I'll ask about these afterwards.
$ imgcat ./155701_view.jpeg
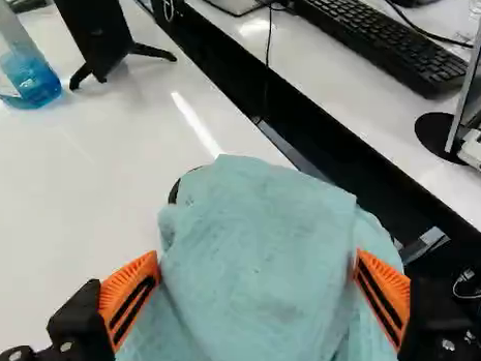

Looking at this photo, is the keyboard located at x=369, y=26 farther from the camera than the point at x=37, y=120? Yes
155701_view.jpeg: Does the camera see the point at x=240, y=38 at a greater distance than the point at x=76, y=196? Yes
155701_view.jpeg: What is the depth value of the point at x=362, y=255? 156 millimetres
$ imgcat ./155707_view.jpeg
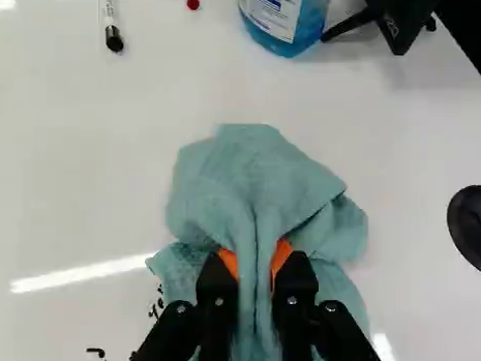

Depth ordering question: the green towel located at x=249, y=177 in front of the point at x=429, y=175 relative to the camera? Yes
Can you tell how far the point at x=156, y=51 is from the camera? 316 millimetres
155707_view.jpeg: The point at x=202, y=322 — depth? 113 millimetres
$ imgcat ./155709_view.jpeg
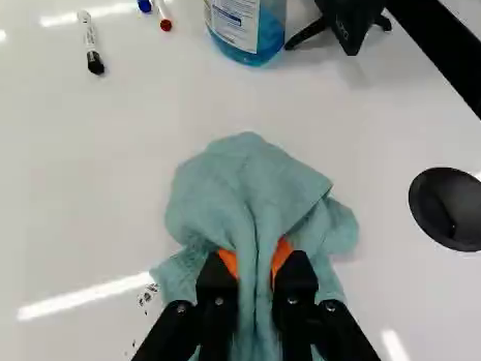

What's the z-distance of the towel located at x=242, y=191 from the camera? 165 millimetres
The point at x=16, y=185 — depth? 274 millimetres
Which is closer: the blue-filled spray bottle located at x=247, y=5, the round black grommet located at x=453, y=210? The round black grommet
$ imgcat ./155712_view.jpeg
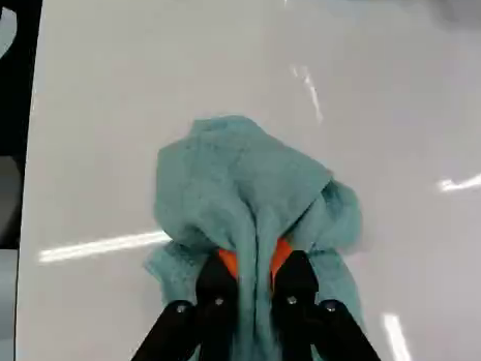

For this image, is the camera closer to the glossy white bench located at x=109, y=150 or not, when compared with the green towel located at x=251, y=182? No
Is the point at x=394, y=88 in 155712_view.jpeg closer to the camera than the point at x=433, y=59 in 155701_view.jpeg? Yes
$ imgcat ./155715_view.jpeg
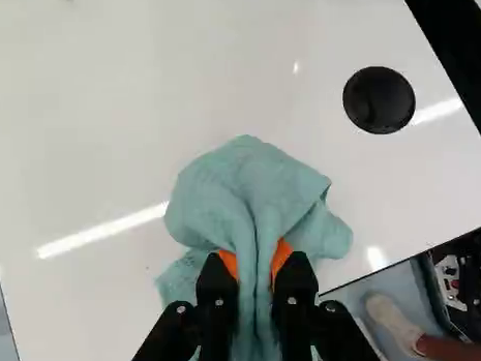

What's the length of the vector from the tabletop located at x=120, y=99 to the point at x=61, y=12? 164 millimetres
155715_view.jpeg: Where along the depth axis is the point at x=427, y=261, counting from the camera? 894 millimetres
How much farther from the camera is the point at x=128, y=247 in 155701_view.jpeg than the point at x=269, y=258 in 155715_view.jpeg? 92 millimetres
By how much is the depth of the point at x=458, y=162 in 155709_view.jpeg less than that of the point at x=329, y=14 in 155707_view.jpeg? 85 millimetres
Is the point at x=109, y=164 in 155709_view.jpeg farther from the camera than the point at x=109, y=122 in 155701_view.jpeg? No
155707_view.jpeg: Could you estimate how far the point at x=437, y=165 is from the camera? 243 millimetres
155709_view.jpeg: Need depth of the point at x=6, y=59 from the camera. 369 millimetres
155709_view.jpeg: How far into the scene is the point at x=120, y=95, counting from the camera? 325 millimetres
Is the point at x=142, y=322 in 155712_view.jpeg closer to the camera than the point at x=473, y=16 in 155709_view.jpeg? Yes
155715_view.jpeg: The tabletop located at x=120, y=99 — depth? 331 millimetres
